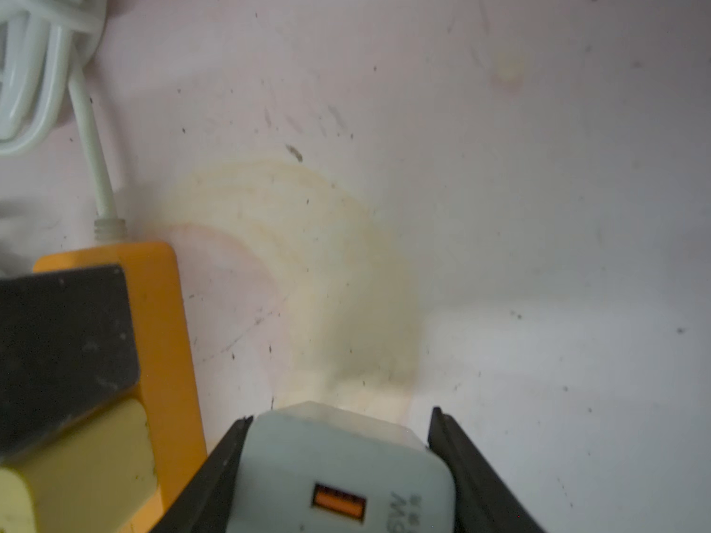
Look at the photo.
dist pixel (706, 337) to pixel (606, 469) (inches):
2.4
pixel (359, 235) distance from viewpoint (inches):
5.5
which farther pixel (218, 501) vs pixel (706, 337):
pixel (706, 337)
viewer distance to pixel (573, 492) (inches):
5.5
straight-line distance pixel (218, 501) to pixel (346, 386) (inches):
3.3
